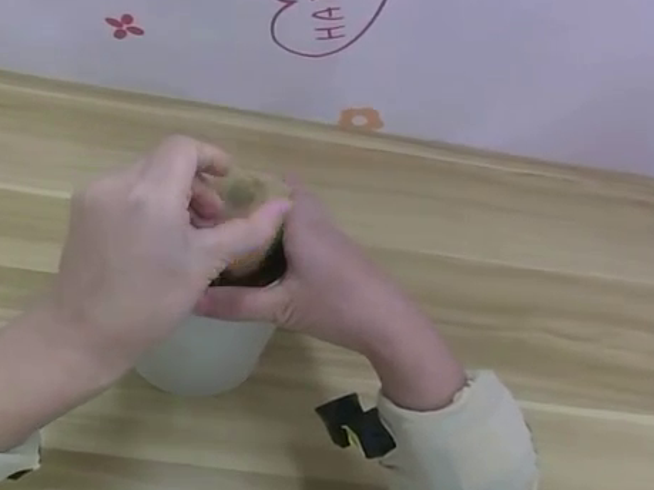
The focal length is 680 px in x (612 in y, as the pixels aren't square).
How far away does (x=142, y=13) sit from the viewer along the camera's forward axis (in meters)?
0.554

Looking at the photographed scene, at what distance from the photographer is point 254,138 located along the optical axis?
65.6 cm

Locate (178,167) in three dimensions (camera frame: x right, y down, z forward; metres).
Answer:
(-0.060, -0.034, 0.267)

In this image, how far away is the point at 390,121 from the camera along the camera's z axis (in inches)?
27.26

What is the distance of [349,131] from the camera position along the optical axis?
2.297 feet

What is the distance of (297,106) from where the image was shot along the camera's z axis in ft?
2.219

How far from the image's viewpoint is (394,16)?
0.570 m

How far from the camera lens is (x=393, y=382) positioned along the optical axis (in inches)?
13.56

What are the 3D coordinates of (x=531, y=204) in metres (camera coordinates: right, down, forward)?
(0.197, -0.046, 0.701)

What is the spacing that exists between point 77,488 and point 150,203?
0.253 meters

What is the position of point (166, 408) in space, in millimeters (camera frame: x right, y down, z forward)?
(-105, 119, 446)

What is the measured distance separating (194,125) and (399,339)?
385 millimetres

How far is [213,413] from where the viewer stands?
458 mm

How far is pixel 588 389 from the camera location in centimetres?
59.4
